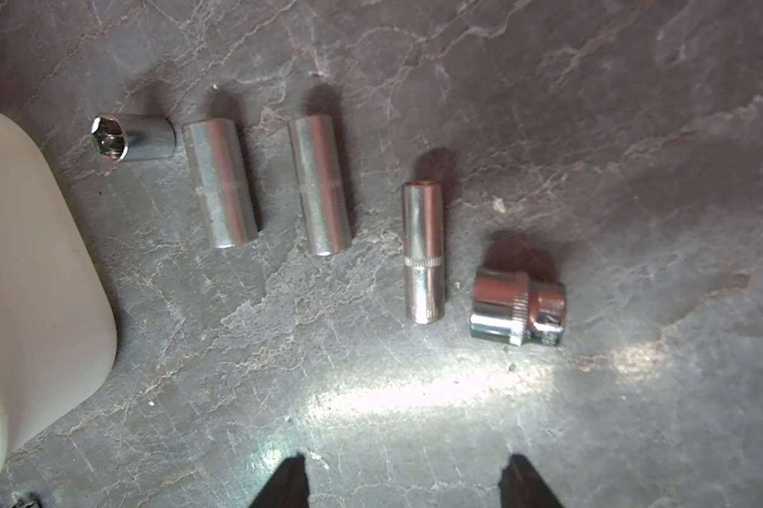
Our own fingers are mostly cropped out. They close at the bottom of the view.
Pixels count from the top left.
How far sideways must you move the gripper to be aligned with the slim steel socket near x=314, y=137 (cm)?
3.2 cm left.
Depth of the slim steel socket near x=314, y=137 from the viewer (cm)?
14.9 cm.
